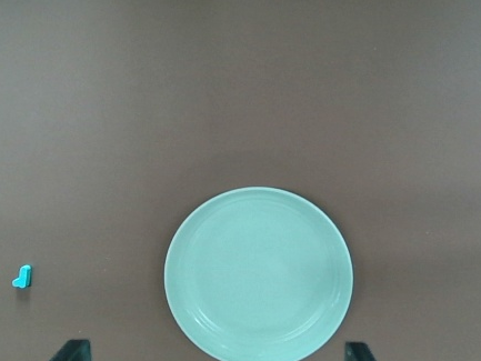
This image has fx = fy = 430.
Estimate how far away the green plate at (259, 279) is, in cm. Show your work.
Physical size ≈ 20.0 cm
Edges: (164, 278), (352, 278)
Size in pixels = 352 − 164 = 188 px
Depth = focal length × physical size / size in pixels = 430 × 20.0 / 188 = 45.7 cm
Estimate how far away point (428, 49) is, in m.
0.437
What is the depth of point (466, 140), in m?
0.445
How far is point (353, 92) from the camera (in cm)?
44.7
